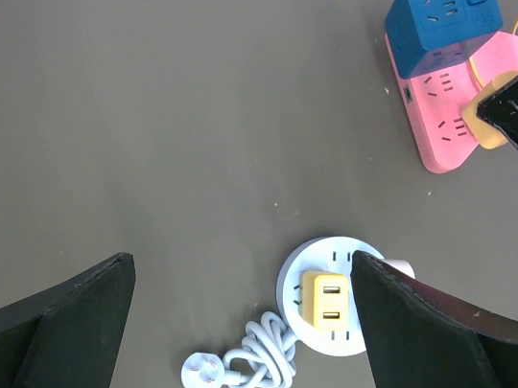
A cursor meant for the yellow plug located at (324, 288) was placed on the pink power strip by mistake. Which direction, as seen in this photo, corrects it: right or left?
left

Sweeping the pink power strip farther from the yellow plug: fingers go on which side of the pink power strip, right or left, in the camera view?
left

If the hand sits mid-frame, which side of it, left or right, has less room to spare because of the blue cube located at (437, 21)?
right

